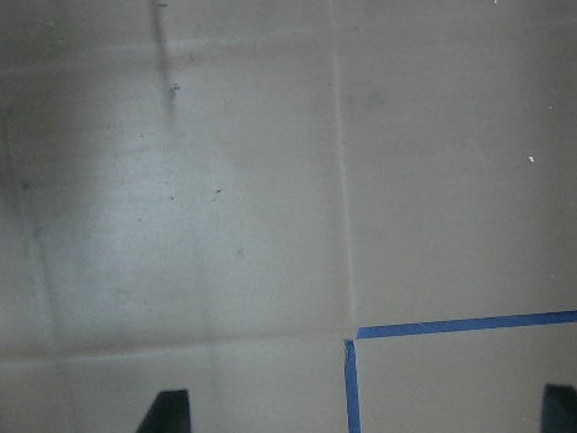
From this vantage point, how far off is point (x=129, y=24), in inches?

Somewhere near 16.7 inches.

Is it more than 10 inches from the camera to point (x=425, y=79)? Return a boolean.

True

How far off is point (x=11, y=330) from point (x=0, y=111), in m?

Best guess: 0.180 meters.

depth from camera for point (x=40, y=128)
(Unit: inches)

Maybe 17.6 inches.

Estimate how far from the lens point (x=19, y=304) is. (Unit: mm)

487 millimeters or so.

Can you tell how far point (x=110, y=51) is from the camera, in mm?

Around 429 millimeters.

